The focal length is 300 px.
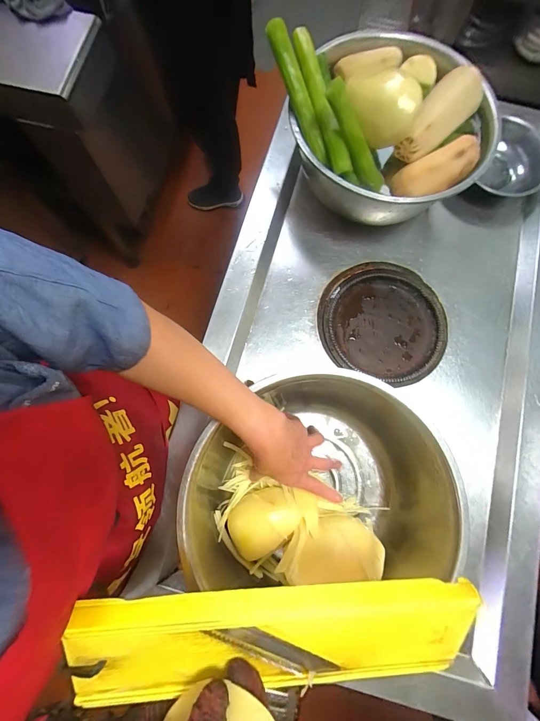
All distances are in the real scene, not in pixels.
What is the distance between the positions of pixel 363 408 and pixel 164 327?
0.30 m

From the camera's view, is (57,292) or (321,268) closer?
(57,292)

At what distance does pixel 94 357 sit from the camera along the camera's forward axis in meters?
0.24

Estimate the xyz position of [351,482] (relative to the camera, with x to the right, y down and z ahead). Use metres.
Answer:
(0.132, 0.197, 0.482)

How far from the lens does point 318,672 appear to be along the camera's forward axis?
0.27 metres

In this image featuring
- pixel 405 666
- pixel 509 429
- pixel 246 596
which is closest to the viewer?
pixel 246 596

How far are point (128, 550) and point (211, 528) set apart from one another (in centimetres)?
12.5

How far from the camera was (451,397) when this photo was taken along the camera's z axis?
520 millimetres

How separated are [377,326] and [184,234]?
1.12m

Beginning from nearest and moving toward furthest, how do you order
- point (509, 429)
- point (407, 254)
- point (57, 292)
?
point (57, 292), point (509, 429), point (407, 254)

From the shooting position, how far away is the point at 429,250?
56.8 centimetres

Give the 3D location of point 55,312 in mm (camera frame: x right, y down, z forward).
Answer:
(-134, -30, 186)

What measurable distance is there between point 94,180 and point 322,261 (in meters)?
0.70

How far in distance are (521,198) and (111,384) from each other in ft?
2.56

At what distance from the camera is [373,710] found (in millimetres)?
1269

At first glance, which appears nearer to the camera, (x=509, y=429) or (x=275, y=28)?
(x=275, y=28)

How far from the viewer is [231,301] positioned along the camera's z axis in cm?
53.4

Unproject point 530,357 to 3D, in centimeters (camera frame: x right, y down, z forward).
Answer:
(45.8, -0.6, 52.4)

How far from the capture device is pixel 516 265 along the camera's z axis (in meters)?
0.56

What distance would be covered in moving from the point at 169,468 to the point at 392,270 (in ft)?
1.72

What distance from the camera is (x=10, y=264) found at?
16.6cm

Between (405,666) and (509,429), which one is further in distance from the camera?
(509,429)

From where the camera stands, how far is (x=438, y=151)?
451 millimetres
